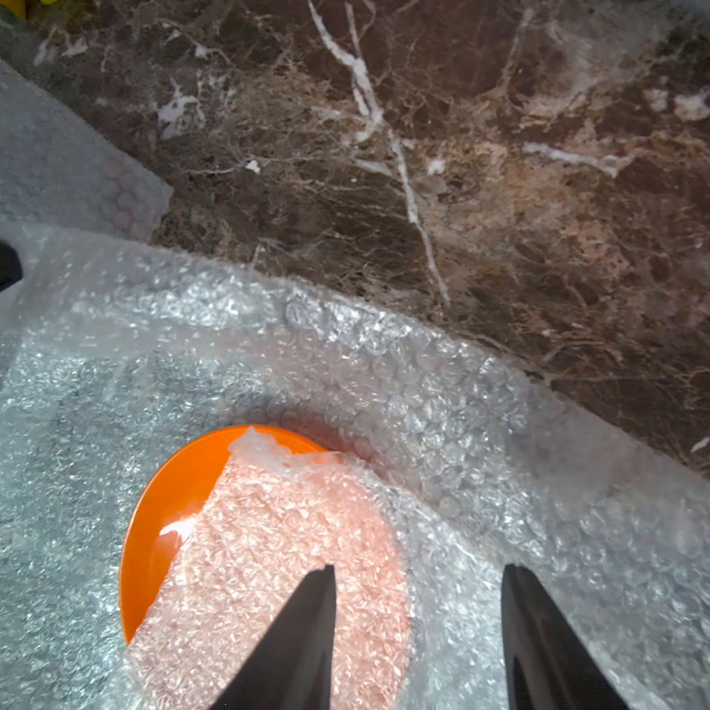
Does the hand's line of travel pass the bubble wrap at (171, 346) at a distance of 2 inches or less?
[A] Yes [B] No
[B]
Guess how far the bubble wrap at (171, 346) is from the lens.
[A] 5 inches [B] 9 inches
[B]
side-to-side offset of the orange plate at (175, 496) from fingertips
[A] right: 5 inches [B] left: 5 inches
[B]
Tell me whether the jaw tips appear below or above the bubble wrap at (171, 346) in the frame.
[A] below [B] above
[A]
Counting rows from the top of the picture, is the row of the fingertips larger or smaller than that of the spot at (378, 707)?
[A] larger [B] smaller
[B]
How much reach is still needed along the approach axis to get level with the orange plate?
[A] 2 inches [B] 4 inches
[B]
